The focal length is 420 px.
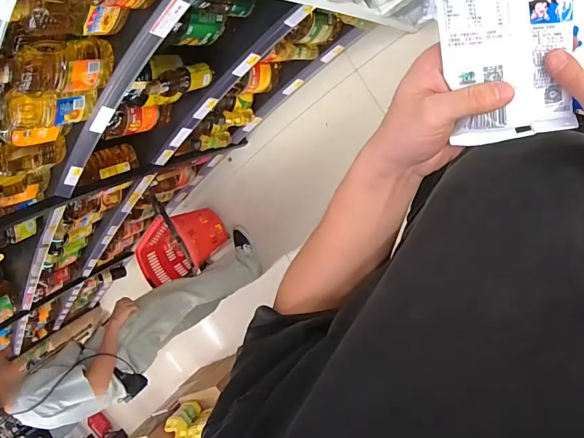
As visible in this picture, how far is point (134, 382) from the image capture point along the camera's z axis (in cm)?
149.6

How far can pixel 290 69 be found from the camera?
1.585m

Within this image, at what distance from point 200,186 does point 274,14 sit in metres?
1.210

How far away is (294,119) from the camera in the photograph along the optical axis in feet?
5.817

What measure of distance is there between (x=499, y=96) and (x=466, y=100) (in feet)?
0.083

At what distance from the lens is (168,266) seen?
87.01 inches

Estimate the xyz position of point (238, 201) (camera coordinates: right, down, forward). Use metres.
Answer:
(-0.273, -0.084, 2.100)

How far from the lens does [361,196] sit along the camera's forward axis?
36.0 cm

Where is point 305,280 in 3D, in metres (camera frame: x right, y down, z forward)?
(0.012, 0.058, 0.406)

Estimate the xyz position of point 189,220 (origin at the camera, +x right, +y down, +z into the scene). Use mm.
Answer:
(-528, 13, 2101)

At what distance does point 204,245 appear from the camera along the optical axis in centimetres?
208.1

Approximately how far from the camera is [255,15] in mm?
1089

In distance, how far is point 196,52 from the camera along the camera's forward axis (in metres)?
1.194

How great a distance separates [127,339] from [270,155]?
101.0 centimetres

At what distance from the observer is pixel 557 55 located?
237 mm
